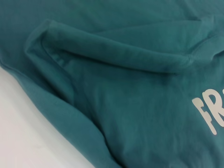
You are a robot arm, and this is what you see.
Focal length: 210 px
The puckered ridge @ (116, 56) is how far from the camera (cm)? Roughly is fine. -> approx. 25 cm
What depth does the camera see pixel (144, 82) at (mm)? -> approx. 258 mm
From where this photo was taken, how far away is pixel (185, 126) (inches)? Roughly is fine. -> approx. 10 in
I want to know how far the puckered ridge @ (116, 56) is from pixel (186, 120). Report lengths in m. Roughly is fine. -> approx. 0.11 m
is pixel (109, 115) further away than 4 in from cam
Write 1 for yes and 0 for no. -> 1
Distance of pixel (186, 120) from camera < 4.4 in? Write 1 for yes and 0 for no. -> 0
